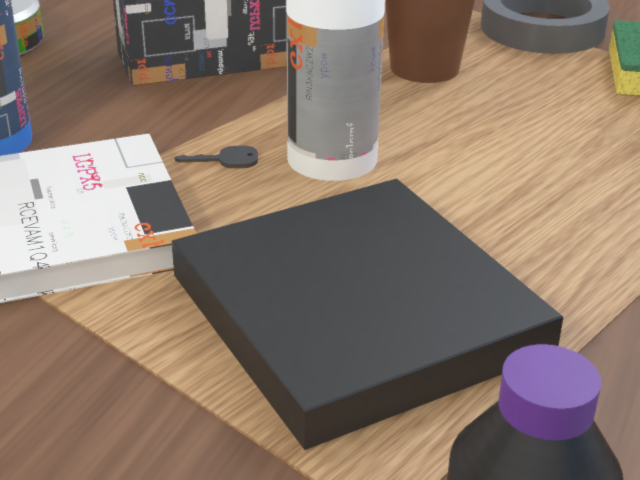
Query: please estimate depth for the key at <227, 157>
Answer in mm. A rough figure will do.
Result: 697 millimetres.
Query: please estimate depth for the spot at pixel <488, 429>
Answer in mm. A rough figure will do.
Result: 337 millimetres.
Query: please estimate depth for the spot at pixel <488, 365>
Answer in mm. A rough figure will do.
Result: 512 millimetres.
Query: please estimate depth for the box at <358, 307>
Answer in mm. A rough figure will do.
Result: 526 millimetres.
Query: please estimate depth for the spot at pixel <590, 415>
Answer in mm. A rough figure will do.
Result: 321 millimetres.
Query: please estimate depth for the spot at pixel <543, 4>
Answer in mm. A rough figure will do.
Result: 924 millimetres.
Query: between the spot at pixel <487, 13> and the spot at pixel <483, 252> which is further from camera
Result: The spot at pixel <487, 13> is the farther one.
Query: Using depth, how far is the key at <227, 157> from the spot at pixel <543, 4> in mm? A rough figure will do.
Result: Best guess: 376 millimetres.
